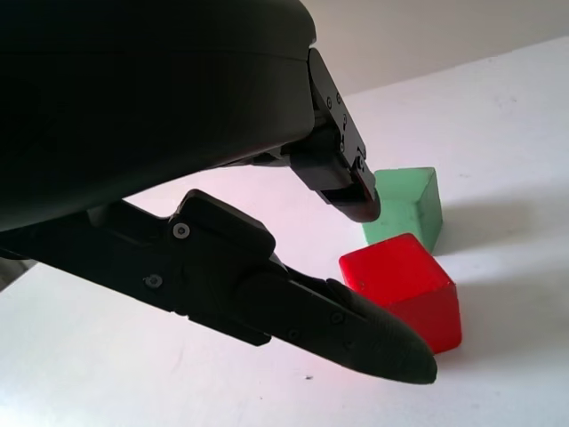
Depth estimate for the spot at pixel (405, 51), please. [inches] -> 20.6 in.
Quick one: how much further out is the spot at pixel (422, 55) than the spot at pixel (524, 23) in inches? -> 2.8 in.
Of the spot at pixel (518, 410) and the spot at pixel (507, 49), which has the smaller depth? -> The spot at pixel (518, 410).
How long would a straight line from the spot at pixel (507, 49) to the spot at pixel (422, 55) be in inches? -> 4.3 in.
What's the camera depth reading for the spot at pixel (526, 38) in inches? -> 18.0 in.
